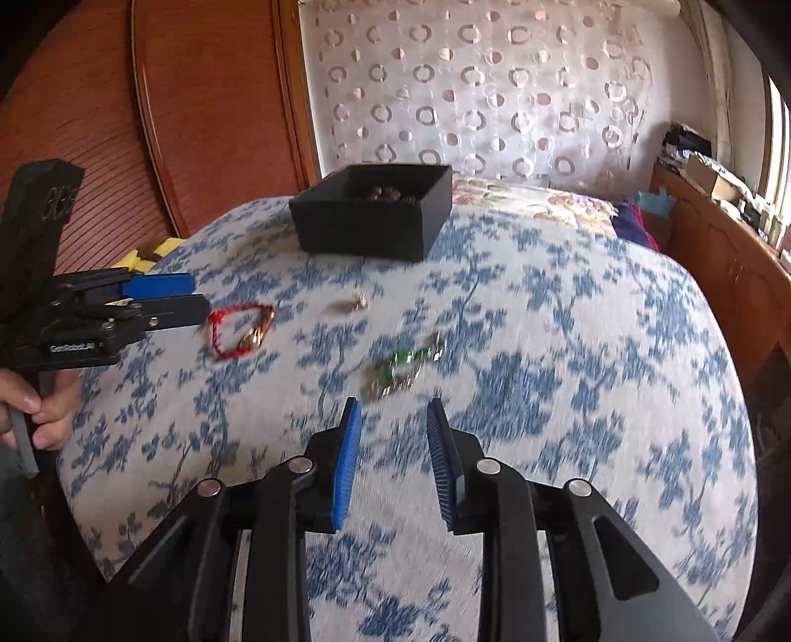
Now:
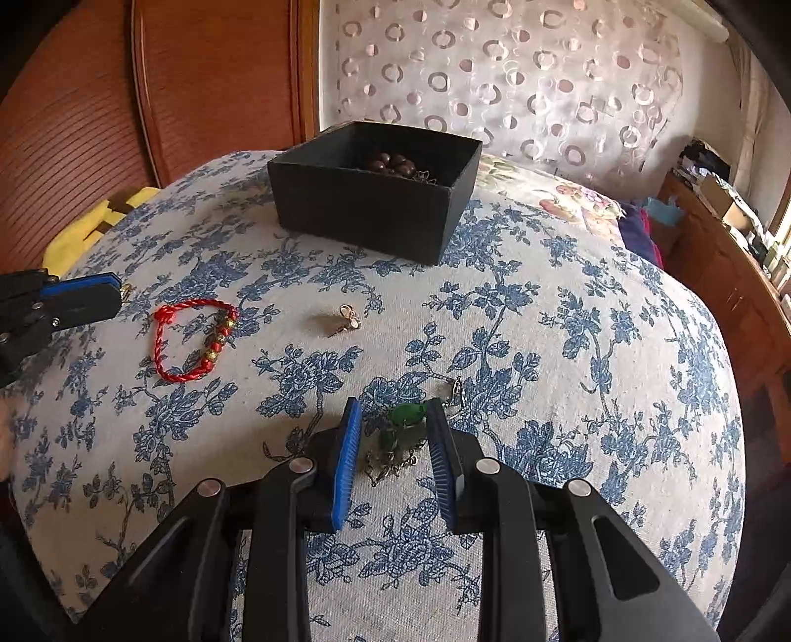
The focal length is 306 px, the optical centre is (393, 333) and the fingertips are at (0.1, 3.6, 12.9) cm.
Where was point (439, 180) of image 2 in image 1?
[416, 200]
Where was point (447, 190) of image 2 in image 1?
[418, 204]
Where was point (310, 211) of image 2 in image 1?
[324, 236]
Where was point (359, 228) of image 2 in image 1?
[361, 243]
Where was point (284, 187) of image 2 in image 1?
[302, 219]
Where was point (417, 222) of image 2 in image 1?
[400, 231]
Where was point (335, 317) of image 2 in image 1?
[349, 302]
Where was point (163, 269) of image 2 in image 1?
[209, 289]
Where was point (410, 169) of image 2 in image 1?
[397, 196]
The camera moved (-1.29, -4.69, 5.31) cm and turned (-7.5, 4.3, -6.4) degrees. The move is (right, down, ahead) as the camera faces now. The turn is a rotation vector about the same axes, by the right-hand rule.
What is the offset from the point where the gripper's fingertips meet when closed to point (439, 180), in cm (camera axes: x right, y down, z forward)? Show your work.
In image 1: (416, 200)
Lens distortion: too large to triangulate
Depth: about 25.3 cm
Right of the camera: about 4.2 cm
Down from the camera: about -14.0 cm
From the fingertips = (right, down, depth) - fingertips = (4.2, -14.0, 25.3) - (0.1, 3.6, 12.9) = (4.1, -17.6, 12.4) cm
Between the fingers? no
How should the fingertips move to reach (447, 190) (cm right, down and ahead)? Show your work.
In image 1: (418, 204)
Lens distortion: small
With the camera's turn undone = (418, 204) rotated by (7.5, -4.3, 6.4) degrees = (413, 157)
Parallax in x = 413 - 447 = -34 px
Pixels from centre = 413 - 393 = 20 px
Depth = (focal length * move right - pixels from centre * move ahead) / parallax = (306 * (-1.29) - 20 * 5.31) / (-34) = (-394.74 - 106.2) / (-34) = -500.94 / (-34) = 14.7 cm
Right of the camera: about 2.8 cm
Down from the camera: about -7.5 cm
From the fingertips = (right, down, depth) - fingertips = (2.8, -7.5, 14.7) - (0.1, 3.6, 12.9) = (2.7, -11.1, 1.8) cm
Between the fingers? no
